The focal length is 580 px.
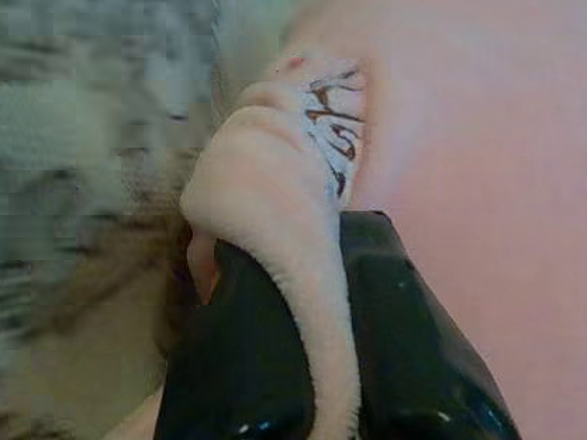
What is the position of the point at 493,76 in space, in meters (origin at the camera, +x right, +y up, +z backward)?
(0.047, 0.034, -0.135)

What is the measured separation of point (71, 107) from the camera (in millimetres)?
95

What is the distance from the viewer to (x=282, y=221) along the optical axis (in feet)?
0.232

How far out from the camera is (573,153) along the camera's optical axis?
124 mm

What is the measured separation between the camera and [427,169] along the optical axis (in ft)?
0.379

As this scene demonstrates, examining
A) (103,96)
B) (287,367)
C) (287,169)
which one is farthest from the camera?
(103,96)

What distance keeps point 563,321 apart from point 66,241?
3.33 inches

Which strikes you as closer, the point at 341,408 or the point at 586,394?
the point at 341,408

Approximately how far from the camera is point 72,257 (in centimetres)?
9.6

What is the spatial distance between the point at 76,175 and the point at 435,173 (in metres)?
0.068

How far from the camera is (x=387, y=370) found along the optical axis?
0.198 feet

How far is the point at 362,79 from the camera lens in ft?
0.415

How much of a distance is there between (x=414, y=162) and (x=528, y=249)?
0.027m

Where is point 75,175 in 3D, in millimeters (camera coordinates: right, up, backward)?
(-37, 8, -95)

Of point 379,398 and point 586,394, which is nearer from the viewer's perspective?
point 379,398

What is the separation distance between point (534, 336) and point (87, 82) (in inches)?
3.46

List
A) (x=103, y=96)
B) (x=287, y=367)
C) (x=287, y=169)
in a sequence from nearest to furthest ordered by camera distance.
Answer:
(x=287, y=367)
(x=287, y=169)
(x=103, y=96)

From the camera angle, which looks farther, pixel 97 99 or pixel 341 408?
pixel 97 99

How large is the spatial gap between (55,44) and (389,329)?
6.8cm

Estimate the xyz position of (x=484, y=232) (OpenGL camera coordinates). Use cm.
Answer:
(3.6, -0.2, -10.9)

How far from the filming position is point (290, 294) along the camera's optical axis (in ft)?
0.209

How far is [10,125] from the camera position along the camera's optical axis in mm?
83

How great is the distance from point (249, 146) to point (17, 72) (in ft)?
0.116
